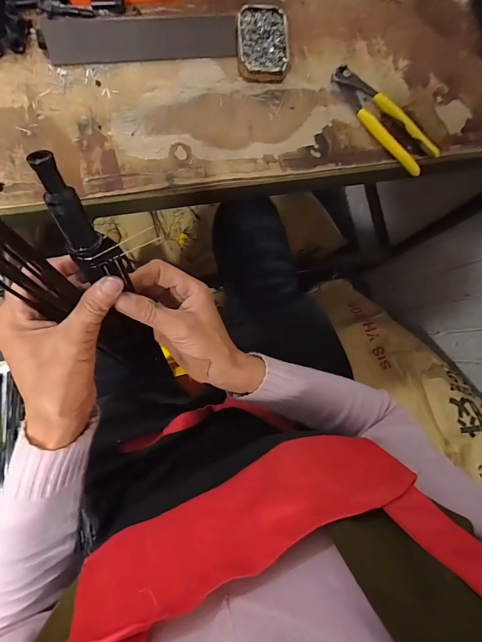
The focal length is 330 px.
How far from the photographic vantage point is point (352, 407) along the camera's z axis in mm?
370

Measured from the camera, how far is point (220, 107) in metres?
0.398

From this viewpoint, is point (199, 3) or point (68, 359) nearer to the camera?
point (68, 359)

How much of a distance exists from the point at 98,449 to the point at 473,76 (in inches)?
27.35

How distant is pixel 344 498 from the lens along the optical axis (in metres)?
0.221

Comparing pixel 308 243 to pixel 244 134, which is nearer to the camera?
pixel 244 134

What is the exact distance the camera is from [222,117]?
0.398 m

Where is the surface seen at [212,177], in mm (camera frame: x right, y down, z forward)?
(-34, -171, 388)

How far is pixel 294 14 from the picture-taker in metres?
0.422

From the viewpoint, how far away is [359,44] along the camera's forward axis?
427 millimetres

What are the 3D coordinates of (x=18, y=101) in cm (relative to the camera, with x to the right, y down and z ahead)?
(-25.2, -24.8, 36.8)

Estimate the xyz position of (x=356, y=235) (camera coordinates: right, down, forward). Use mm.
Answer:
(388, -288, 1100)

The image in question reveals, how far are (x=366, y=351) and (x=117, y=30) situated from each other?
29.99 inches

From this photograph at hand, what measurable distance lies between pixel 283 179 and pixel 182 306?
0.218m

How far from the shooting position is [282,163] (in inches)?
15.66

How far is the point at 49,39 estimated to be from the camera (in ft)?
1.191

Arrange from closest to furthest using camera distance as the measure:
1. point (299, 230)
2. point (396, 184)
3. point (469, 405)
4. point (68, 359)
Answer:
point (68, 359), point (469, 405), point (396, 184), point (299, 230)

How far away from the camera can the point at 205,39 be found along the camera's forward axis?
1.270 feet

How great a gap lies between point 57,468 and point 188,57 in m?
0.465

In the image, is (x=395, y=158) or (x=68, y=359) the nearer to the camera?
(x=68, y=359)

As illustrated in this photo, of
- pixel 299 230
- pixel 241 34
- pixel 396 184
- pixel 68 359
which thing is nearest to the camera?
pixel 68 359

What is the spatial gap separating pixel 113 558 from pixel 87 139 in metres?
0.410

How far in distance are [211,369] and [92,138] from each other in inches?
11.87
